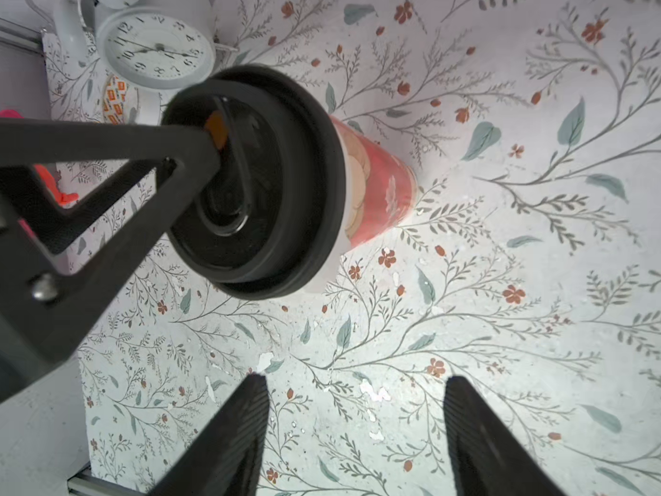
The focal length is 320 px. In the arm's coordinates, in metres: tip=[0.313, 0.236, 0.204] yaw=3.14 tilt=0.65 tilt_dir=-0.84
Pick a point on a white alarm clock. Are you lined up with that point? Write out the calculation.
White alarm clock: pixel (141, 7)
Spot straight below the gripper: (462, 281)
Error right in the picture ≈ -0.243 m
Error up in the picture ≈ 0.215 m
Picture right, in the arm's axes = (cos(yaw), sin(yaw)) = (cos(3.14), sin(3.14)) = (-1.000, 0.002)
Picture up, in the arm's axes = (-sin(yaw), cos(yaw)) = (-0.002, -1.000)
Move = error right × picture right + error up × picture up = -0.243 × (-1.000, 0.002) + 0.215 × (-0.002, -1.000) = (0.243, -0.215) m
Goal = tip + move = (0.313, 0.236) + (0.243, -0.215) = (0.556, 0.021) m
Distance to move = √(0.243² + (-0.215)²) = 0.324 m
Lined up (within 0.02 m)? 0.324 ≥ 0.02, so no
